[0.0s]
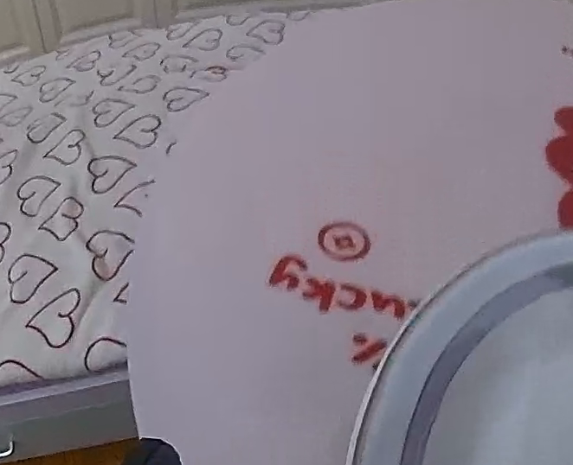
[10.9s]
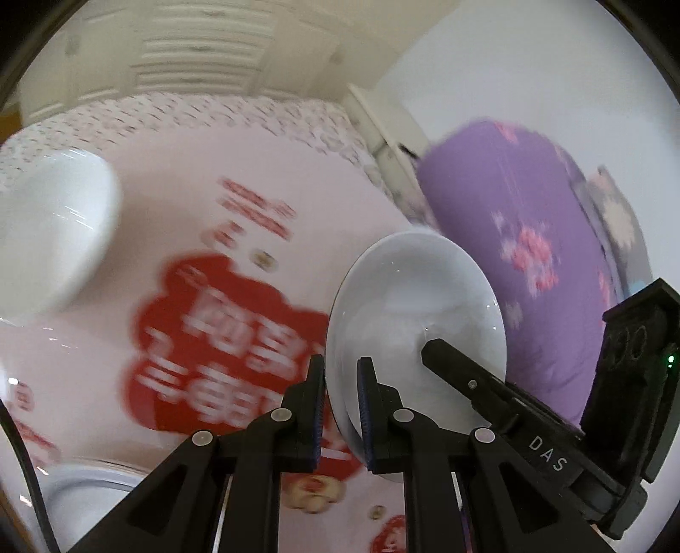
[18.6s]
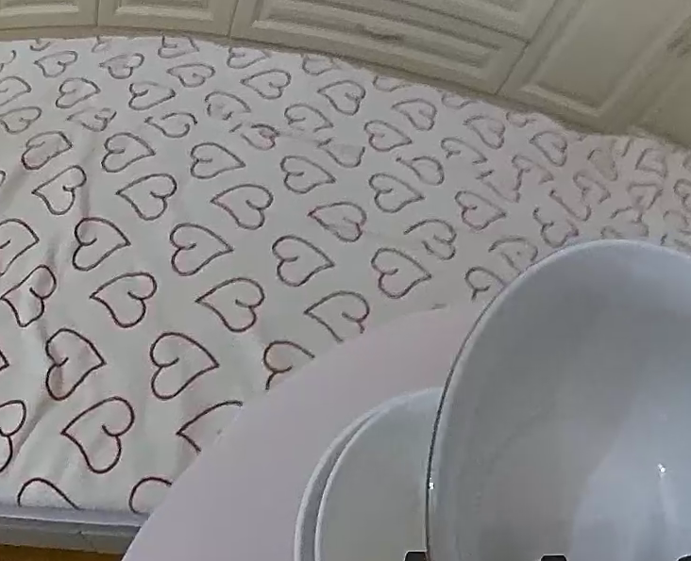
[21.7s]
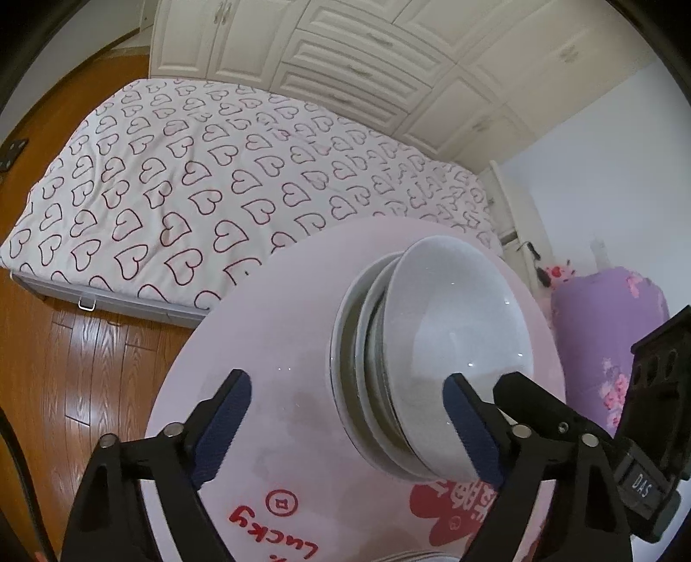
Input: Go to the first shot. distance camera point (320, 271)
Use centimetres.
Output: 24.0
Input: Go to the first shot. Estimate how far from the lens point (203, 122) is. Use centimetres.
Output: 30.3
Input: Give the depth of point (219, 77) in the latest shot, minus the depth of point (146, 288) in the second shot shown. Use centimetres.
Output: 77.3
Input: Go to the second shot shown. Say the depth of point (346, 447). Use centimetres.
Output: 22.7
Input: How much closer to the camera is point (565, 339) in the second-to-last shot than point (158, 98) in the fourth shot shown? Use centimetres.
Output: 52.8
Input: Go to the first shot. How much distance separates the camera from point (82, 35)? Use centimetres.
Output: 151.0
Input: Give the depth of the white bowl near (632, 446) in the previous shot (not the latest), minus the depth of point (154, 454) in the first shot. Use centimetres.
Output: 5.3
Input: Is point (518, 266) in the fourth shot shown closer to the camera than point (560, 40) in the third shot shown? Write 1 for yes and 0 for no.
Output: 1
